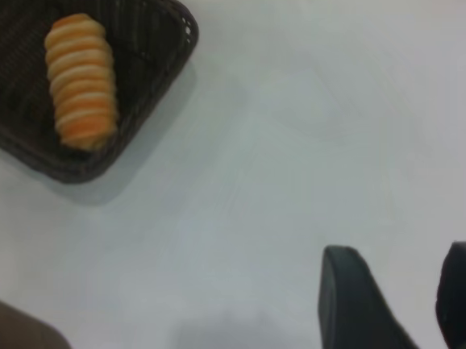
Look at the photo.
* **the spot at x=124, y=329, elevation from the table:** 0 cm
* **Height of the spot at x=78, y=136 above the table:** 7 cm
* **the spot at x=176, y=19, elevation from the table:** 10 cm
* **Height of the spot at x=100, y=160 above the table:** 9 cm
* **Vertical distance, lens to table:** 49 cm
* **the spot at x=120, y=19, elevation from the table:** 4 cm
